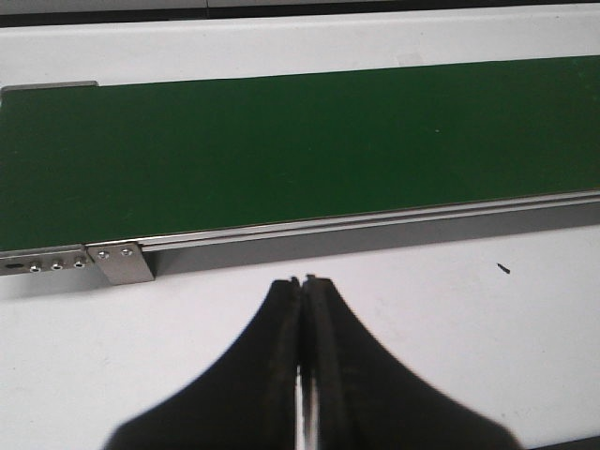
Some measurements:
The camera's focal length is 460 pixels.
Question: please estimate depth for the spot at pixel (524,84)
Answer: approx. 423 mm

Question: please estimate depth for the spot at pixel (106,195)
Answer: approx. 338 mm

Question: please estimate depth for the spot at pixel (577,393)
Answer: approx. 357 mm

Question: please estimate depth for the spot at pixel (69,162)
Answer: approx. 350 mm

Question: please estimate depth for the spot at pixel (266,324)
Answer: approx. 94 mm

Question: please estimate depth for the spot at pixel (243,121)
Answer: approx. 382 mm

